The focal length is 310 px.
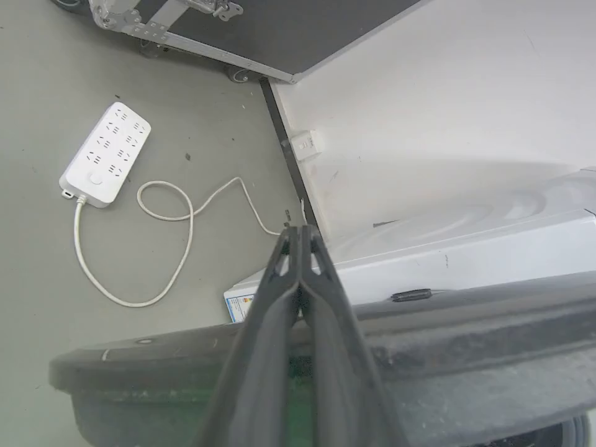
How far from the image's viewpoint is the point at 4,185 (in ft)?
1.642

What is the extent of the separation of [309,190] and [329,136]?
23.0 centimetres

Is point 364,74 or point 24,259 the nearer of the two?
point 24,259

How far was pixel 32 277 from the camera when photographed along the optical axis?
1.641 feet

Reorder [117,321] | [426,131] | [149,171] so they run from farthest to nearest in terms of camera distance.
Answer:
1. [426,131]
2. [149,171]
3. [117,321]

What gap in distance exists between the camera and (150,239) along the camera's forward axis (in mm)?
685

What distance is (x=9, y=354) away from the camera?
0.452m

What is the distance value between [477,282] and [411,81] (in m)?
0.794

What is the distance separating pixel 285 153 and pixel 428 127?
558 millimetres

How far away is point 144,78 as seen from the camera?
31.28 inches

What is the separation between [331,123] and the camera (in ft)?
3.829

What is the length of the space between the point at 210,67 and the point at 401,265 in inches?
36.15

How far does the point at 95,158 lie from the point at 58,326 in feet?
1.057

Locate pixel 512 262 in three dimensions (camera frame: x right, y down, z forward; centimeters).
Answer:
(32.2, 5.9, 44.1)

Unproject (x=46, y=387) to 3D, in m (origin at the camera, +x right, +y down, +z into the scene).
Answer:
(-0.397, 0.259, 0.475)

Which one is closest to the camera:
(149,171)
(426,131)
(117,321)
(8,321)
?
(8,321)

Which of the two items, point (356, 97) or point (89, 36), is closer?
point (89, 36)

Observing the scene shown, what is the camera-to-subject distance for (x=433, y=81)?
0.968 metres

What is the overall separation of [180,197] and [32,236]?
0.320 m

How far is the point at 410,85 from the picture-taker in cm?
100.4

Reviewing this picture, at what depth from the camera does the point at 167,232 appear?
0.724 m

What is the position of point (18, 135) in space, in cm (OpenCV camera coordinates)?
(-50.3, -15.8, 53.3)

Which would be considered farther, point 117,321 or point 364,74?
point 364,74
